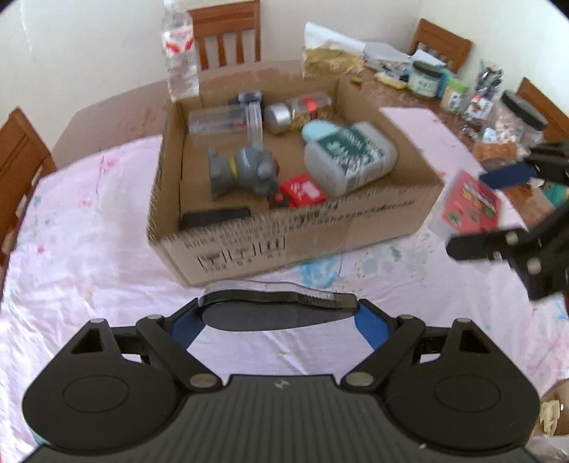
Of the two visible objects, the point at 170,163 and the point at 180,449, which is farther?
the point at 170,163

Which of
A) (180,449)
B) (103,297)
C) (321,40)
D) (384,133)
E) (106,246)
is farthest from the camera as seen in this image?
(321,40)

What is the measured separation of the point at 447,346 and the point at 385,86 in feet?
2.00

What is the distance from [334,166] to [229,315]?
0.18 m

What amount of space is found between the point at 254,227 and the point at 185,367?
126 millimetres

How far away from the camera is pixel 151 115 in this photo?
1.381 ft

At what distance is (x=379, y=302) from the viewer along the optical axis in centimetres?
22.7

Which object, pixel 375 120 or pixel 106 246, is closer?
pixel 106 246

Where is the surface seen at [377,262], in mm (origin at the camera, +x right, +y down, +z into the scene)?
(95, 23, 250)

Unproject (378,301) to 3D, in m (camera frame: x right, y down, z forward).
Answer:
(0.089, 0.057, 0.228)

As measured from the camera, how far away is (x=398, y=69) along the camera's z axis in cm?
54.1

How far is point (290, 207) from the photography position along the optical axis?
0.23 m

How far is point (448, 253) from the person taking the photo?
0.14 m

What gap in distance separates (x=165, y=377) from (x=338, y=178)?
0.23 metres

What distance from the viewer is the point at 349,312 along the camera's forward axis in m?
0.14

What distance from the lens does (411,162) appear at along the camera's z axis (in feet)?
0.81

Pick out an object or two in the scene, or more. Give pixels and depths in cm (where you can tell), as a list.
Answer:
- grey figurine [245,171]: 24.7 cm
- water bottle [180,53]
- black bar [215,217]: 24.9 cm
- small red box [302,191]: 24.3 cm
- open cardboard box [292,228]: 19.6 cm
- green label [349,157]: 24.8 cm

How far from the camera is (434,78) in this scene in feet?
1.40
